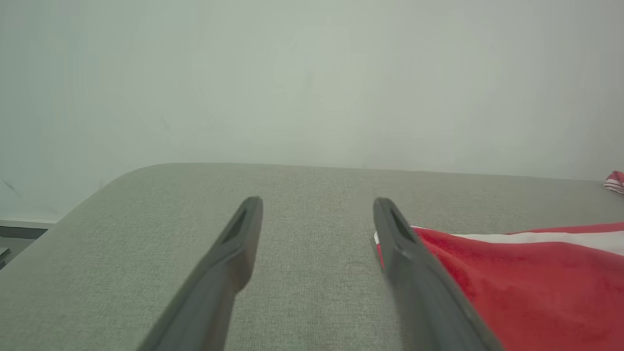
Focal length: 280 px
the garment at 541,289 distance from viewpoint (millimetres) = 222
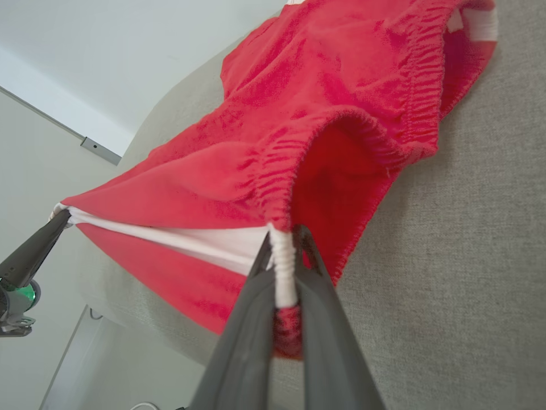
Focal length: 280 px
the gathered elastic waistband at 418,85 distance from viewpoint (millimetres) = 148
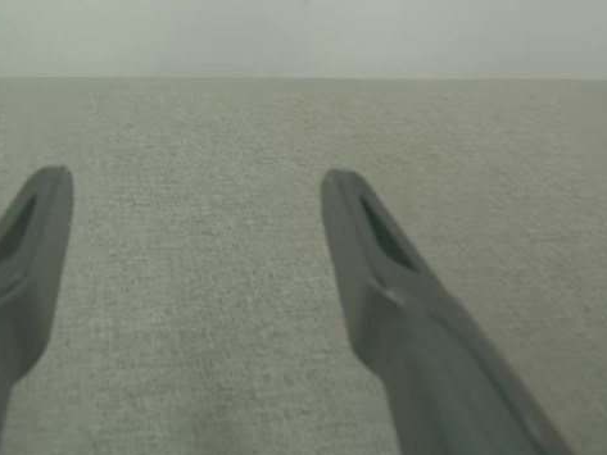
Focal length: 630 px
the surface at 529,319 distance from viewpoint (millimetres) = 216
